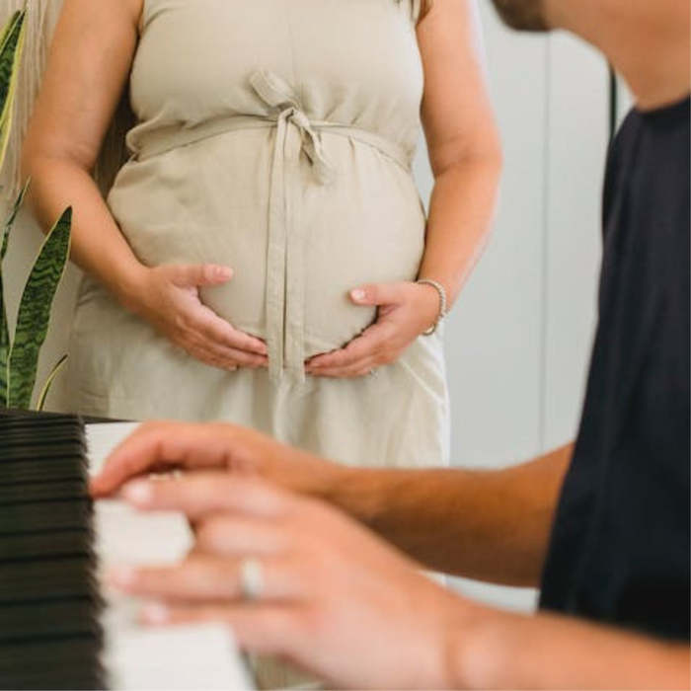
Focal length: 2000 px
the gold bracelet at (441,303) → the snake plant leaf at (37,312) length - 0.4 m
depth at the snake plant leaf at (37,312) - 2.0 m
